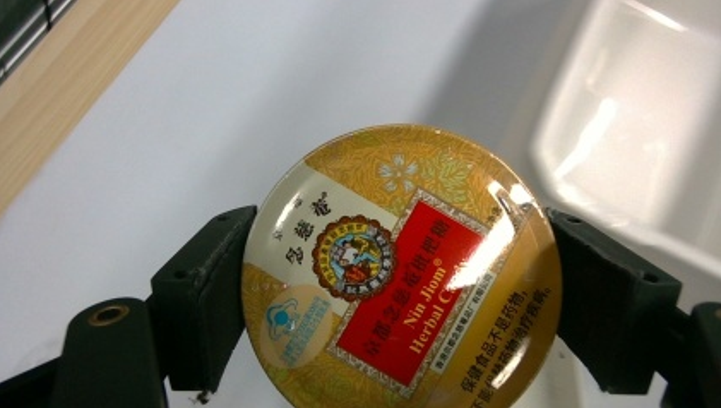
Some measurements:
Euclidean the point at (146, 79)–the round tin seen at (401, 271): 299 mm.
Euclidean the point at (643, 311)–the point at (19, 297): 354 mm.
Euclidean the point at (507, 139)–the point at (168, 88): 261 mm.
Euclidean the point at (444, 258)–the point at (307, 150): 220 mm.
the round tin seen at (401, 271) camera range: 69 mm.
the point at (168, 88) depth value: 285 mm.
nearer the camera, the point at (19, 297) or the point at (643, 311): The point at (643, 311).
